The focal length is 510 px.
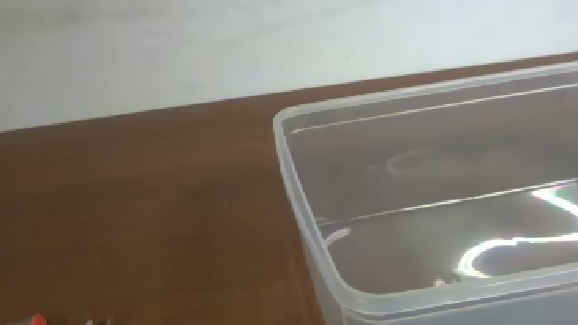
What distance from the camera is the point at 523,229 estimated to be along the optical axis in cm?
37.3

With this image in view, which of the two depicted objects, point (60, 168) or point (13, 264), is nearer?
point (13, 264)

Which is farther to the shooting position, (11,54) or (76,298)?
(11,54)

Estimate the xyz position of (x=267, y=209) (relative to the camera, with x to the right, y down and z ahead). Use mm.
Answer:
(-18, 39, 422)

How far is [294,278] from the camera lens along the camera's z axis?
349 millimetres

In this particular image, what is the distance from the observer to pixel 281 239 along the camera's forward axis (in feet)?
1.273

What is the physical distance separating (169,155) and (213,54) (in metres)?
0.148

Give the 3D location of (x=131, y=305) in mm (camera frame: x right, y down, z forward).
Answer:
(-107, 97, 341)

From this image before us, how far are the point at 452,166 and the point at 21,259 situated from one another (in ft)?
1.132

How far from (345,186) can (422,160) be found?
0.062 meters

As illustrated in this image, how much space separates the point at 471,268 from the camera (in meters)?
0.342

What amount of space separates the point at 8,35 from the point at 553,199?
0.567 meters

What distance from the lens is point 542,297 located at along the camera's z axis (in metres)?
0.228

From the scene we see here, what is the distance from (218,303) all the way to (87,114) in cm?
37.9

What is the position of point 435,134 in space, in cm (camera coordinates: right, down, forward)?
(10.6, -2.0, 38.0)

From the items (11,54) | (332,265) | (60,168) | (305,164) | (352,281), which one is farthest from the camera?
(11,54)

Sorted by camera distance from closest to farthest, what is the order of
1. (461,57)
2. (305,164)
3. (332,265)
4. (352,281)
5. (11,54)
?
1. (332,265)
2. (352,281)
3. (305,164)
4. (11,54)
5. (461,57)

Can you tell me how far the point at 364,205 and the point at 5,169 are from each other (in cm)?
37.7

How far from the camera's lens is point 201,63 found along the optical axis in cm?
60.5

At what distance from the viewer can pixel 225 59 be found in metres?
0.606

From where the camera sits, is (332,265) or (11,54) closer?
(332,265)

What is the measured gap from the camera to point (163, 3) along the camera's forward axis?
56.6cm

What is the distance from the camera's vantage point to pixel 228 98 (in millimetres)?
630
